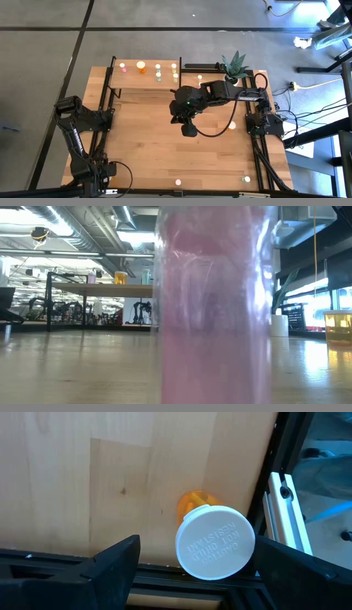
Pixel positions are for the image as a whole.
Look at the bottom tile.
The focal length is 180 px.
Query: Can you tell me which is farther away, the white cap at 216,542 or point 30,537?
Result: point 30,537
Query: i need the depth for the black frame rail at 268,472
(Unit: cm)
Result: 15.5 centimeters
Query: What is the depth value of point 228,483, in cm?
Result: 15.9 centimeters
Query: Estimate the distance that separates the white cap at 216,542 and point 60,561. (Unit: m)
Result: 0.150 meters
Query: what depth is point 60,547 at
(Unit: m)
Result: 0.169 meters
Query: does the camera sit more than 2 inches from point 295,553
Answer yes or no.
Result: yes
